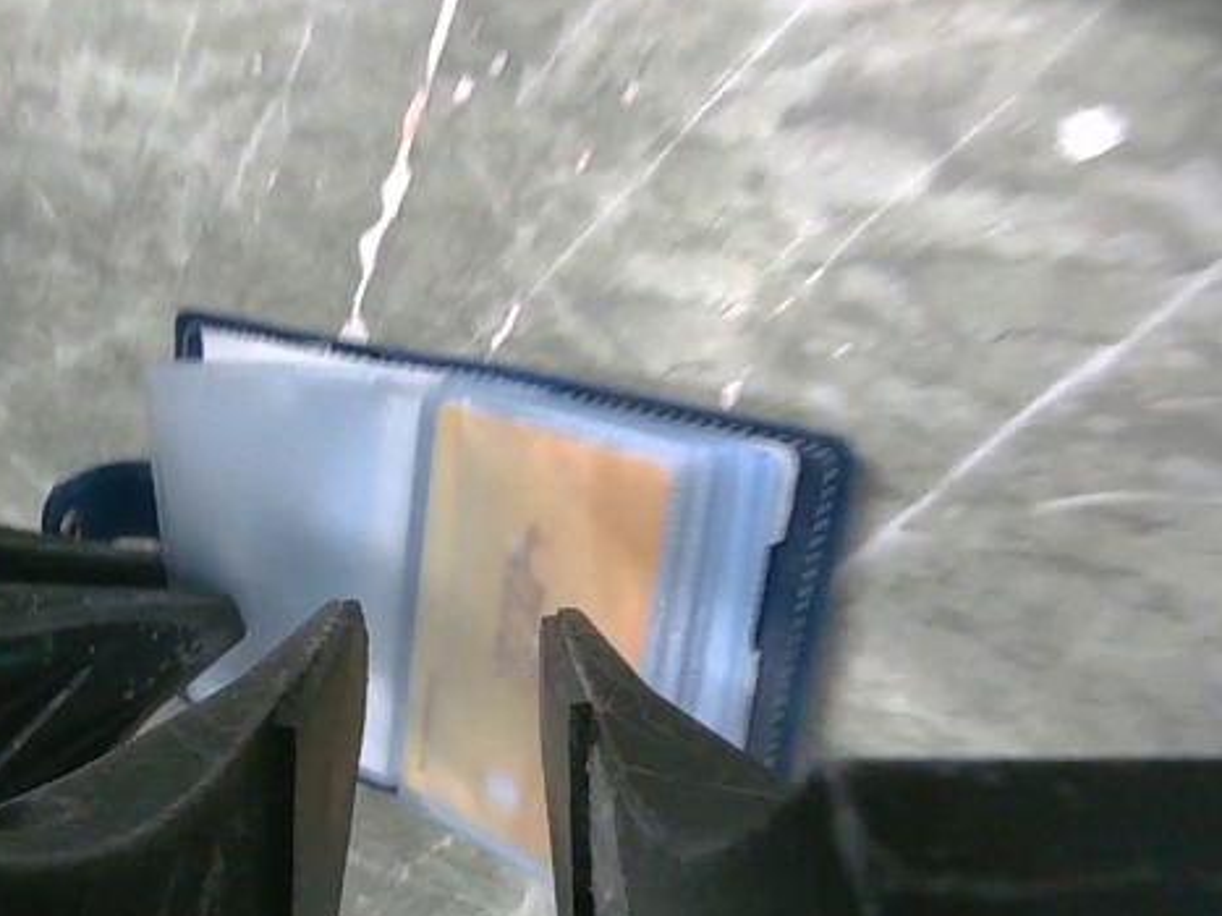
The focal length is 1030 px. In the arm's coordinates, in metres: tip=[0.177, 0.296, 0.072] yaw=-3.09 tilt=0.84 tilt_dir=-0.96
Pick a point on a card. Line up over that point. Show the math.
Card: pixel (542, 522)
Going straight down, the gripper lands at: (621, 544)
Gap right in the image ≈ -0.017 m
Gap up in the image ≈ 0.003 m
Image right, in the arm's axes = (cos(yaw), sin(yaw)) = (cos(-3.09), sin(-3.09)) = (-0.999, -0.052)
Image up, in the arm's axes = (-sin(yaw), cos(yaw)) = (0.052, -0.999)
Move = gap right · image right + gap up · image up = -0.017 · (-0.999, -0.052) + 0.003 · (0.052, -0.999) = (0.017, -0.002) m
Goal = tip + move = (0.177, 0.296) + (0.017, -0.002) = (0.194, 0.294) m
Distance to move = √(0.017² + (-0.002)²) = 0.017 m
Lined up before the move (within 0.02 m)? 0.017 < 0.02, so yes
